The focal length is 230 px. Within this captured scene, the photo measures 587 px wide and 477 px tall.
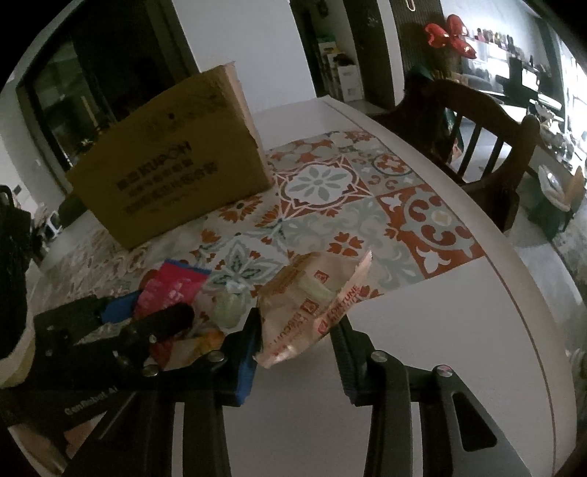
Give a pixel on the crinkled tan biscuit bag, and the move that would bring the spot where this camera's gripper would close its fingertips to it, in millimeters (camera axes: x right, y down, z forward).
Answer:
[312,305], offset (5, -15, -39)

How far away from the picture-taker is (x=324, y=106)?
0.44m

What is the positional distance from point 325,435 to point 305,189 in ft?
0.70

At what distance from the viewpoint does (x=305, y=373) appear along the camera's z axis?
4.67 inches

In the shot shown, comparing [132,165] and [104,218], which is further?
[104,218]

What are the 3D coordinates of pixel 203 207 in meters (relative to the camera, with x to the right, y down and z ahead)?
(-0.108, -0.053, 0.242)

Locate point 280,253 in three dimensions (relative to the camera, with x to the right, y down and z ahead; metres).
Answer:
(-0.014, 0.001, 0.183)

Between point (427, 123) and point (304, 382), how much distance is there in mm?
545

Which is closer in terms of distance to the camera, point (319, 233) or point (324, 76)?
point (319, 233)

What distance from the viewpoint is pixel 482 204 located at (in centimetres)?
22.6

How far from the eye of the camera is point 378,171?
0.22m

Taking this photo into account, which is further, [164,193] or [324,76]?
[324,76]

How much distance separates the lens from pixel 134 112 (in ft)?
0.45

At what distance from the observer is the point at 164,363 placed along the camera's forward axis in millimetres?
121

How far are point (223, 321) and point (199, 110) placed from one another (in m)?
0.18

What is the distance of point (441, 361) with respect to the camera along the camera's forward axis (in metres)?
0.10

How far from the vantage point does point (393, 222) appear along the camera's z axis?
0.17 metres

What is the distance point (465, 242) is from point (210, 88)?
0.814 ft
